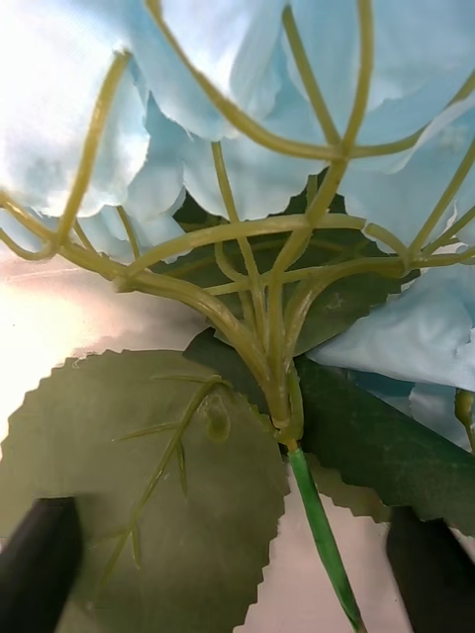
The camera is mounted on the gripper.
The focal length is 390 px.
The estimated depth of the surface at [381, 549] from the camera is 4.9 in.
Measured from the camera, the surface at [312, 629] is 5.0 in away.
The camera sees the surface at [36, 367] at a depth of 4.6 in.
